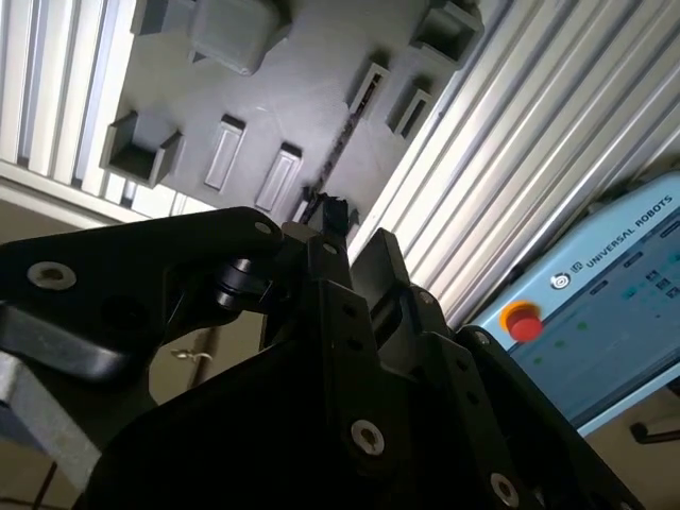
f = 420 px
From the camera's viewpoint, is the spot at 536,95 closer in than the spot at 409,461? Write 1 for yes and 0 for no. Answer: 0
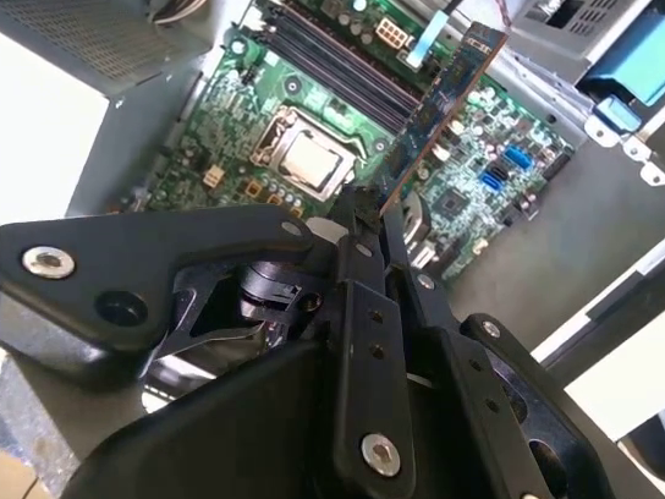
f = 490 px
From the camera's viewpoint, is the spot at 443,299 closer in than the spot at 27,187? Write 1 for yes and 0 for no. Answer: 1
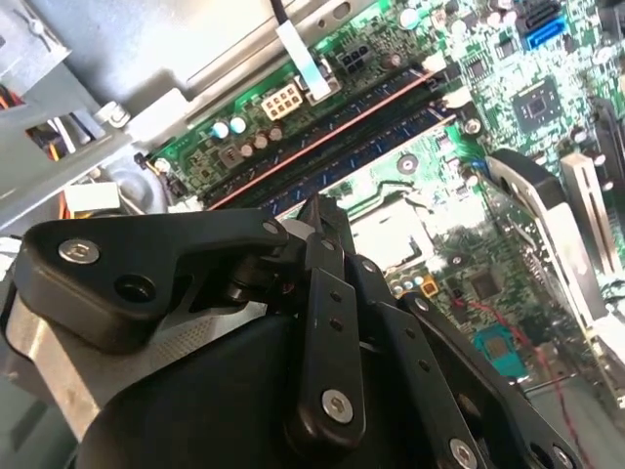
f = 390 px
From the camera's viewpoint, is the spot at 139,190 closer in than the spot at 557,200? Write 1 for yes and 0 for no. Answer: 0
